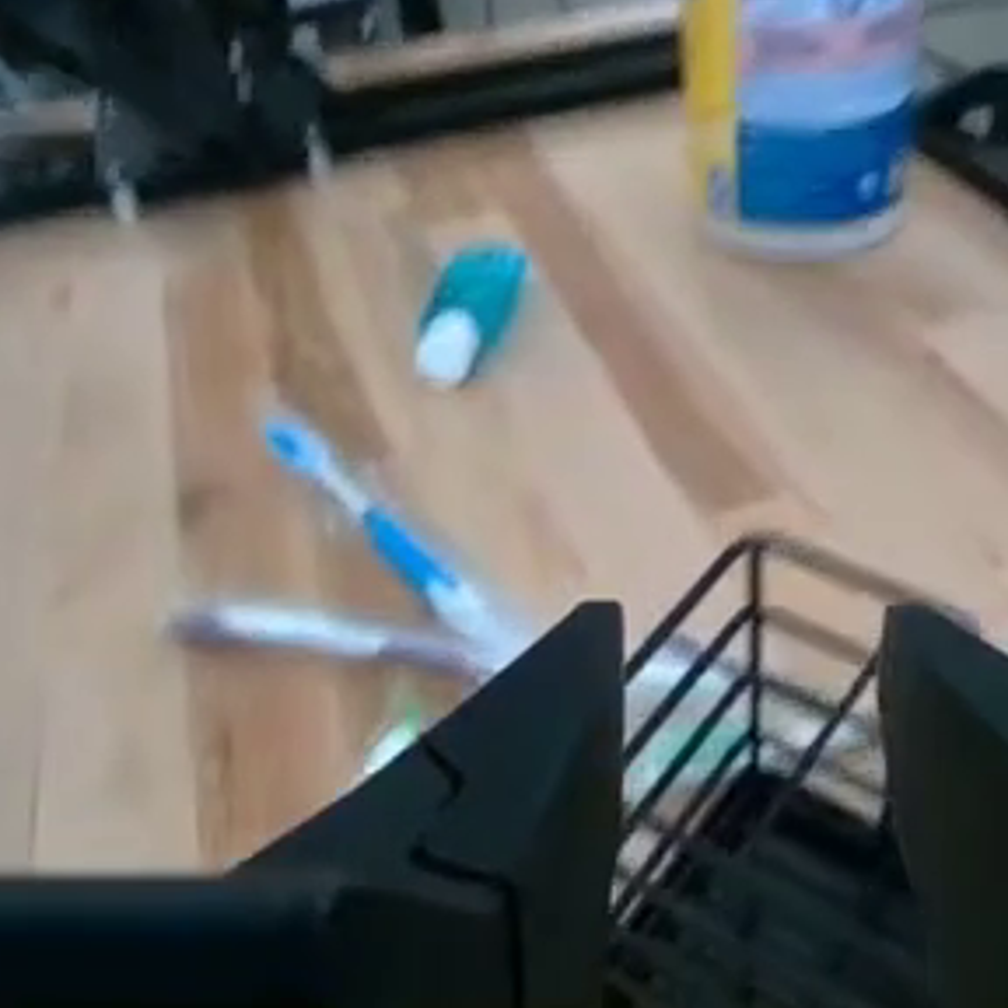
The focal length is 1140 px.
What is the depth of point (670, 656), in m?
0.354
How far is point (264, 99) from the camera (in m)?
0.642
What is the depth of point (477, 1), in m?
3.615
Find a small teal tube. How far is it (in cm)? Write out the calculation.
Location: (470, 309)
Endpoints: (428, 294), (508, 329)
Size in the image = sqrt((508 - 428)^2 + (329 - 294)^2) = 87 px
Physical size ≈ 3.9 cm
Depth = focal length * physical size / size in the image = 1140 * 3.9 / 87 = 51.1 cm
